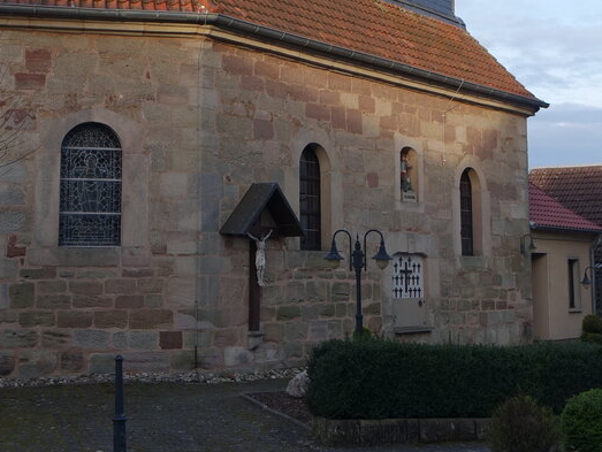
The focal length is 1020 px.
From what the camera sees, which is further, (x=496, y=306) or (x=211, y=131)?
(x=496, y=306)

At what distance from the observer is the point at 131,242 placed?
48.8ft

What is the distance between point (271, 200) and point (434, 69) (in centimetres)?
633

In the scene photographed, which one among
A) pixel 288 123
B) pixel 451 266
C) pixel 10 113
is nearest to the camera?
pixel 10 113

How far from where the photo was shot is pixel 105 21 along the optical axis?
14.7 m

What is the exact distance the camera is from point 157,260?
49.0 feet

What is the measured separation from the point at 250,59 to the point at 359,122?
327 centimetres

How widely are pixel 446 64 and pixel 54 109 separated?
9590 mm

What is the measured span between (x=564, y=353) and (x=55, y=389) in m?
6.60

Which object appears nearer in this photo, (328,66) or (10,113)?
(10,113)

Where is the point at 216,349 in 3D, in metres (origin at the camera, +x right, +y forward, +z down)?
(-1.25, 15.27, 1.80)

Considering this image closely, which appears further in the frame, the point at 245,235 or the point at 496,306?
the point at 496,306

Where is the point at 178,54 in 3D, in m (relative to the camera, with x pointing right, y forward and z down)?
(-1.85, 15.21, -2.60)

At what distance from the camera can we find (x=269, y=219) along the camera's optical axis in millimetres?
15975

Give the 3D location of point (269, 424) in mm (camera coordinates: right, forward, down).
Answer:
(-368, 11869, 2238)

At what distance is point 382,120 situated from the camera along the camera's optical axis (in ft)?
63.5

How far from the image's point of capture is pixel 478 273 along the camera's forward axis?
2203cm

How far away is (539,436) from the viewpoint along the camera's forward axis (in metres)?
9.83

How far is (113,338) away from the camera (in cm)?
1470

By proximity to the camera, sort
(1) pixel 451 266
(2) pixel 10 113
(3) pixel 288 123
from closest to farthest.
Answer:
1. (2) pixel 10 113
2. (3) pixel 288 123
3. (1) pixel 451 266

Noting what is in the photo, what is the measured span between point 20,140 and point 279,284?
4820 mm

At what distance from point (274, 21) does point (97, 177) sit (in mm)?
4120

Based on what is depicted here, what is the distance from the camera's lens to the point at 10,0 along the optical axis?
46.6ft
